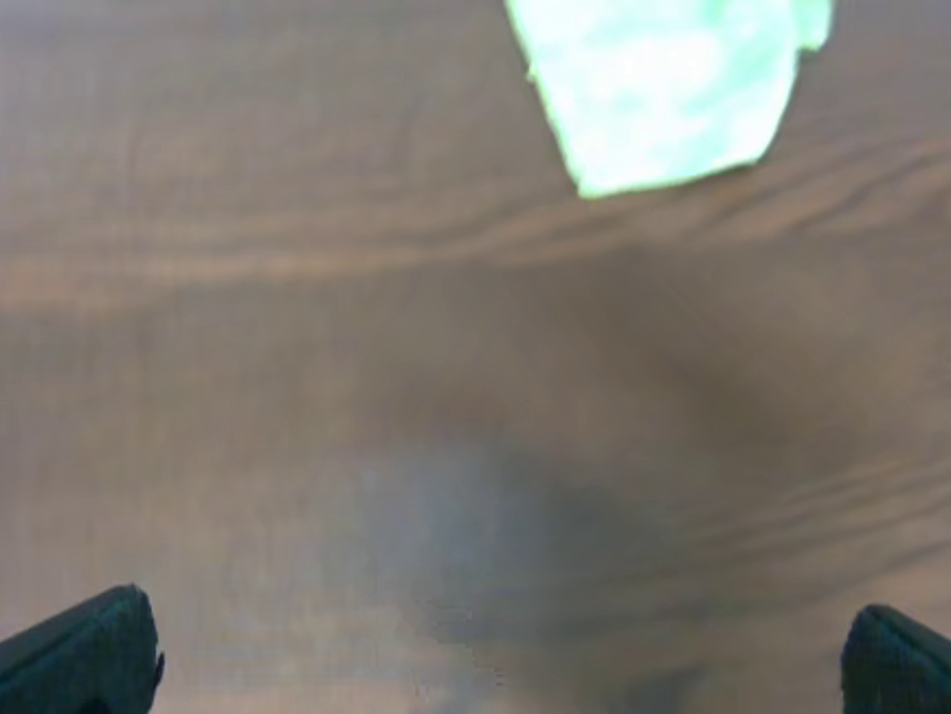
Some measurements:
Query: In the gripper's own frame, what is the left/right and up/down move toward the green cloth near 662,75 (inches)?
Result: 3.4 inches right, then 2.7 inches up
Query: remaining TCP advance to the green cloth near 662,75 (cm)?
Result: Roughly 34.1 centimeters
